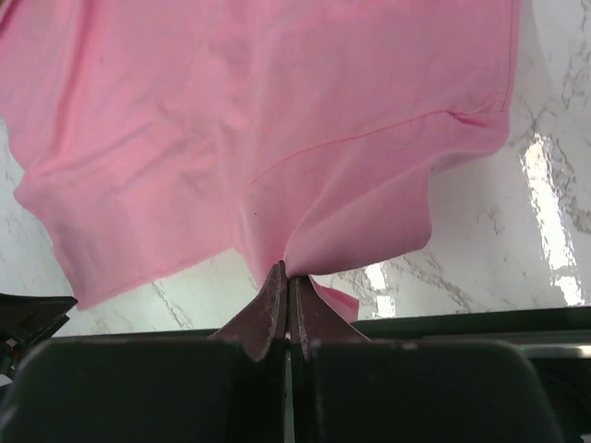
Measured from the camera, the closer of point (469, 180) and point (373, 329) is point (469, 180).
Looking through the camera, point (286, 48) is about 10.8 inches away.
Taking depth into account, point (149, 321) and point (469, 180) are 16.3 inches apart.
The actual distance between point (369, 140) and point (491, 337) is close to 6.7 inches.
